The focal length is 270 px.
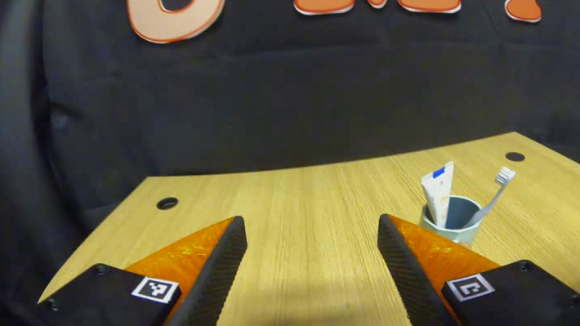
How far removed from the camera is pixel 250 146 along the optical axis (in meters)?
0.550

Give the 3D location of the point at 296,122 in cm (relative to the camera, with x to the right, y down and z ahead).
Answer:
(1.2, -9.2, 51.4)

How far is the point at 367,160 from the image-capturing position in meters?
0.588

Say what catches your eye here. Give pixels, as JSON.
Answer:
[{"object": "wooden desktop", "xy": [311, 279]}, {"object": "toothbrush", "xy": [489, 206]}, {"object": "pale blue-grey cup", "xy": [455, 220]}, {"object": "white toothpaste tube", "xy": [440, 190]}]

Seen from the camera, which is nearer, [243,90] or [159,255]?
[159,255]

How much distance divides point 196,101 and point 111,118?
230mm

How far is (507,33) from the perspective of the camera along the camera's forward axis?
381 millimetres

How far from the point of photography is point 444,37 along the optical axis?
1.324ft

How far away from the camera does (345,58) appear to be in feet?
1.421

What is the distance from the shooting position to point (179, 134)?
52.7cm

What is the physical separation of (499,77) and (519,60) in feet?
0.304

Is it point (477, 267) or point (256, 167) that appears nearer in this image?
point (477, 267)

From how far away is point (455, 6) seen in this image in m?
0.358

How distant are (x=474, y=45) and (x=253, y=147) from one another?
1.807 feet

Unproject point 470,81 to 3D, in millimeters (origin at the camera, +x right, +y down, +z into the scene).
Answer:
(406, -192, 456)

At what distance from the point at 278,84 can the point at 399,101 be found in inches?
9.86

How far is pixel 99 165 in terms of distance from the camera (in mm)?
577

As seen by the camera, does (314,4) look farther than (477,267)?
Yes
